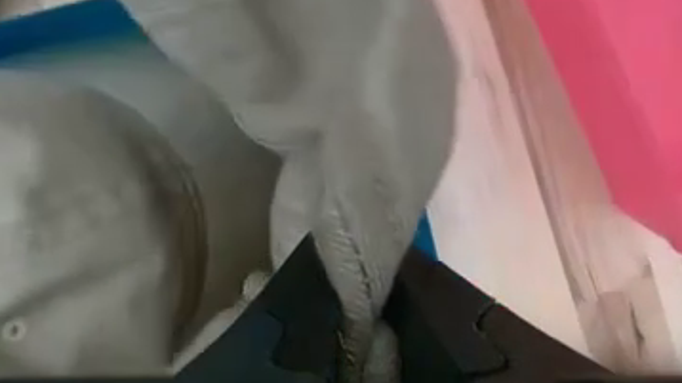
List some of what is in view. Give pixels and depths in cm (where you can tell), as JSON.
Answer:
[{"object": "bin", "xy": [48, 29], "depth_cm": 25.2}, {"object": "cloth", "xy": [296, 14]}]

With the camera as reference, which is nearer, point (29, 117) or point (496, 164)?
point (29, 117)

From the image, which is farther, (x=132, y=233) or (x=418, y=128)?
(x=132, y=233)

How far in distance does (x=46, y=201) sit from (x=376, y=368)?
0.145m

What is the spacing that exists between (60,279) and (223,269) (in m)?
0.069

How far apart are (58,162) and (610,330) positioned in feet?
0.962

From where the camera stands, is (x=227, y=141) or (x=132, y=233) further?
(x=227, y=141)

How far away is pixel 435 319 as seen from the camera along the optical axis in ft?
0.241

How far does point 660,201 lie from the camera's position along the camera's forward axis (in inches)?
13.26

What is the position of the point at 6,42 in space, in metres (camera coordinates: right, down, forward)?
(-0.143, -0.063, 0.250)

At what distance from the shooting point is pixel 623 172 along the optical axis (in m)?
0.332

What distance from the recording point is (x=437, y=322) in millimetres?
72

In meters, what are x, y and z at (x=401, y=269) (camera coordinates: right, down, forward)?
(0.008, 0.011, 0.088)

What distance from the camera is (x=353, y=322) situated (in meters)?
0.082

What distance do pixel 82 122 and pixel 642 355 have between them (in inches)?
12.28

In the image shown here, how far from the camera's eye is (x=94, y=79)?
0.794 feet

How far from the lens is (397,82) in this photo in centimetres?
8.5

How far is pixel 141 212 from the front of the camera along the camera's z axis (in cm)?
20.9
